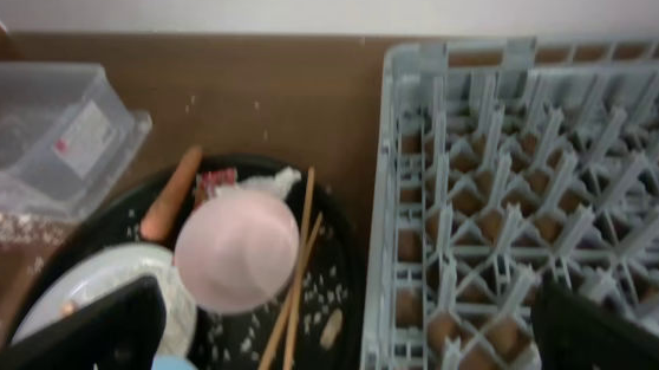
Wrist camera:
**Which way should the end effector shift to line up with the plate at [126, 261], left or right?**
left

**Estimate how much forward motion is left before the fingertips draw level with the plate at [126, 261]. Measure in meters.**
0.264 m

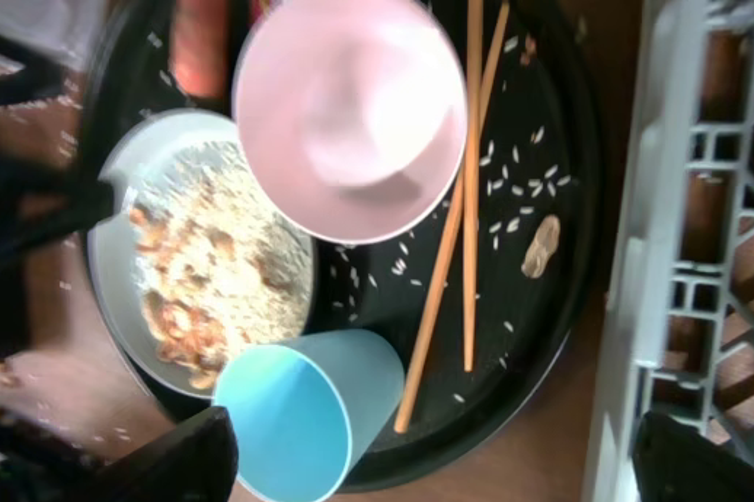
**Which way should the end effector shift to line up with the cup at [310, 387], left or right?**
left

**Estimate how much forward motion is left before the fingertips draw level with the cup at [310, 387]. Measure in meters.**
0.143 m

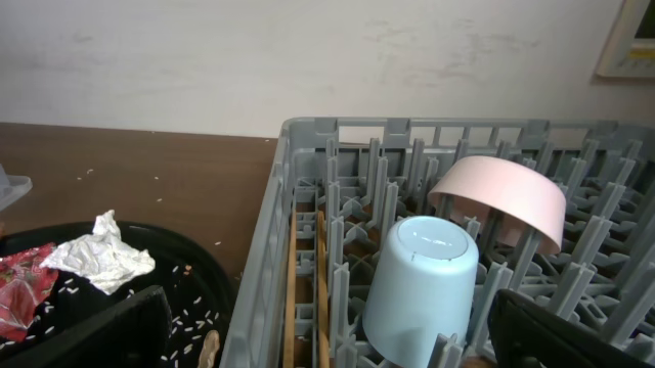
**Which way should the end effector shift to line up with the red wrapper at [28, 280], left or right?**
left

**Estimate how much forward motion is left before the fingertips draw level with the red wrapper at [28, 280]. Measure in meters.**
0.165 m

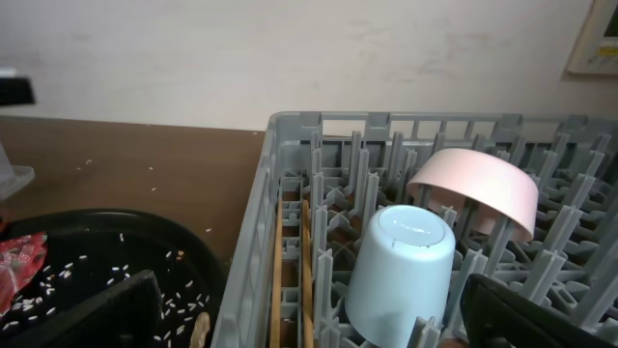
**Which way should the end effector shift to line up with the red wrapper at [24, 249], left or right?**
left

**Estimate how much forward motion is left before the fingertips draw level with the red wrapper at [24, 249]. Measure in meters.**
0.191 m

